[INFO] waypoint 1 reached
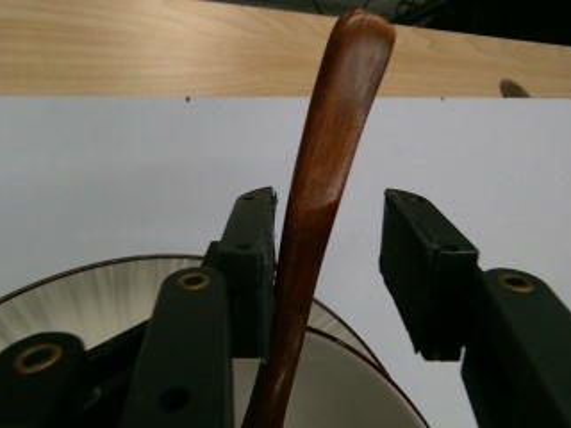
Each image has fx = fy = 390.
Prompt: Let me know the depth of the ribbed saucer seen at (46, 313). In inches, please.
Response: 4.7 inches

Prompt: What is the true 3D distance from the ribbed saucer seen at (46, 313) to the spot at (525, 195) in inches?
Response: 12.3 inches

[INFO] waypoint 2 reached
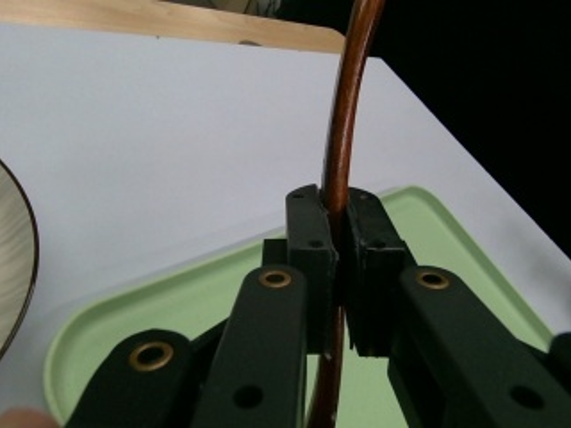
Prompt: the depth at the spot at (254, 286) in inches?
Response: 2.8 inches

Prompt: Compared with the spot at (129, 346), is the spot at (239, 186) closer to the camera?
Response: no

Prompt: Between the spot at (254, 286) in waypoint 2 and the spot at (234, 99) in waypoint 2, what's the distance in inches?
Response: 12.7 inches

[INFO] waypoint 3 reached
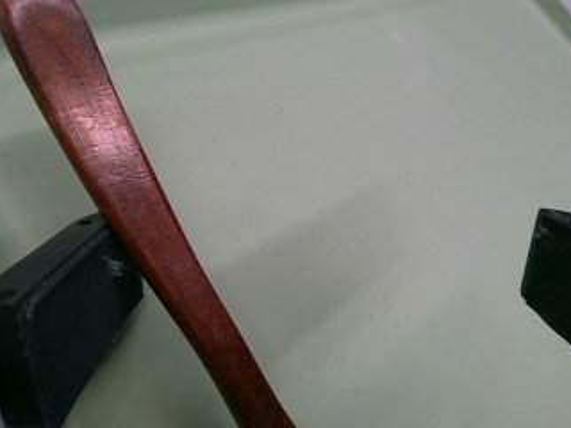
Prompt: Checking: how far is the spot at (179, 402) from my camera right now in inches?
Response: 3.6 inches

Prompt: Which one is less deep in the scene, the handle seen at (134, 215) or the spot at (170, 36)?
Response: the handle seen at (134, 215)

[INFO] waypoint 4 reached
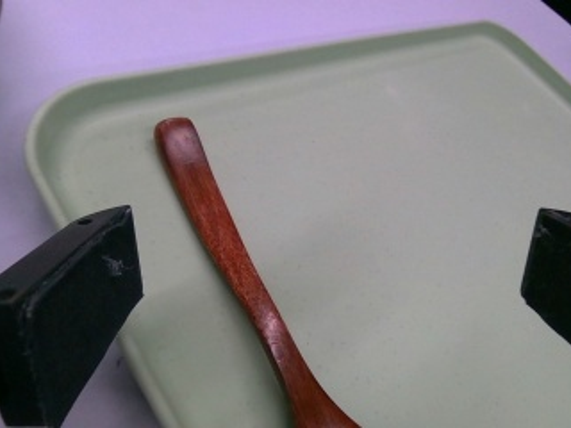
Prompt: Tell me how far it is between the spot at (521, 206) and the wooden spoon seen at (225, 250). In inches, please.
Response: 7.0 inches

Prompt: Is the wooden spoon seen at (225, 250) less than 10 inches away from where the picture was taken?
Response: yes

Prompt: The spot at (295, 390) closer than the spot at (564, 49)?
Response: yes

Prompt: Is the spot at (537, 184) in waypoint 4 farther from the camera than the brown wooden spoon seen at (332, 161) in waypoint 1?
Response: yes

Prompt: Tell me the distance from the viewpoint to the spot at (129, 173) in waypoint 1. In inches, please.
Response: 7.0 inches

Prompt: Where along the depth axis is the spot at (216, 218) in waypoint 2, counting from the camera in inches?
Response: 10.7 inches

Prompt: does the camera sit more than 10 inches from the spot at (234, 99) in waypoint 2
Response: yes

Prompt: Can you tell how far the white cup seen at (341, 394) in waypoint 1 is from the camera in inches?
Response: 4.3 inches

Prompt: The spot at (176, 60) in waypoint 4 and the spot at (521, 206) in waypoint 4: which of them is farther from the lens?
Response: the spot at (521, 206) in waypoint 4

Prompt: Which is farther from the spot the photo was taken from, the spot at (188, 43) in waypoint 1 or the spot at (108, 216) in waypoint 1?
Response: the spot at (188, 43) in waypoint 1

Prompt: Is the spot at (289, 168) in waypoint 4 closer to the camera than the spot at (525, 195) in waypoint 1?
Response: yes

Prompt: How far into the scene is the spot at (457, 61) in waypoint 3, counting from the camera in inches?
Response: 8.3 inches

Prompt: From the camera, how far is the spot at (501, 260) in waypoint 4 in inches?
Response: 7.4 inches

